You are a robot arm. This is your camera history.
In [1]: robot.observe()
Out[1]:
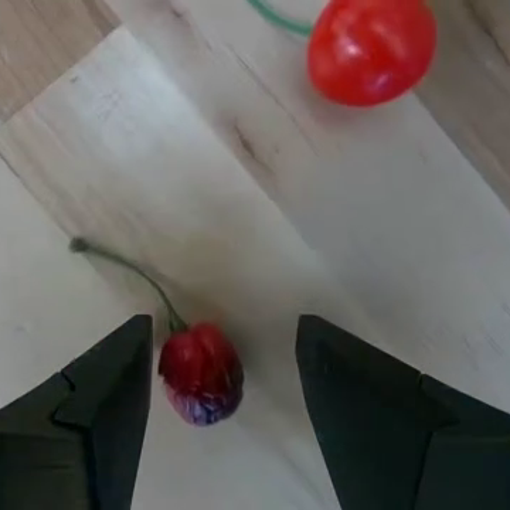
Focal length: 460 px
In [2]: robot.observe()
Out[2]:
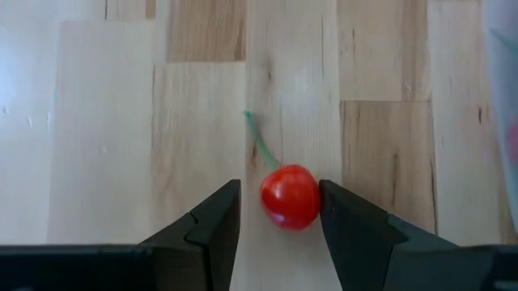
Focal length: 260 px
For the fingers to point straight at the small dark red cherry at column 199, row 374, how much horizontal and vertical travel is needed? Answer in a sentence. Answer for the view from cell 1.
Go 9mm to the left and 1mm down.
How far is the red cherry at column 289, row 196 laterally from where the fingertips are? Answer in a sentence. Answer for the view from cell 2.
It's 1mm to the right.
